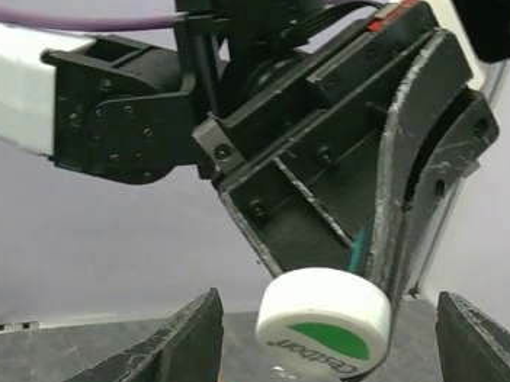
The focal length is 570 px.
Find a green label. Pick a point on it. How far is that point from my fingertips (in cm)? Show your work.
Where the fingertips would meet: at (330, 310), depth ≈ 14.9 cm
Green label: at (332, 337), depth ≈ 13.2 cm
Ahead = object depth - fingertip depth = 13.2 - 14.9 = -1.7 cm
Right of the fingertips ≈ 0.1 cm
Down from the fingertips ≈ 0.4 cm
Straight-line distance = √(ahead² + right² + down²) = √((-1.7)² + 0.1² + 0.4²) = 1.7 cm
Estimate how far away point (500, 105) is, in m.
0.904
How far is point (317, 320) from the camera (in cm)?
12.8
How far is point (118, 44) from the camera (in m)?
0.297
